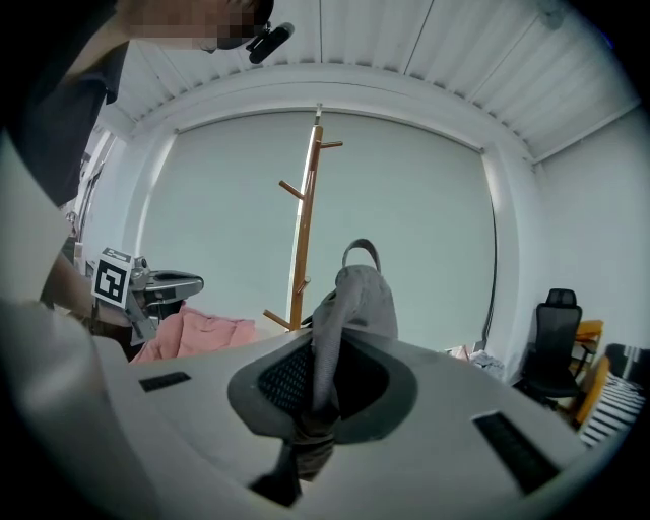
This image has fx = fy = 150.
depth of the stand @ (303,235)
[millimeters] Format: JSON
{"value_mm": 453}

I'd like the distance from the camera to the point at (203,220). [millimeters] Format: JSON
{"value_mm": 1052}

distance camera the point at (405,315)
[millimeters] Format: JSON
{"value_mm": 1016}

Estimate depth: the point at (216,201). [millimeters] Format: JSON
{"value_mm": 1066}

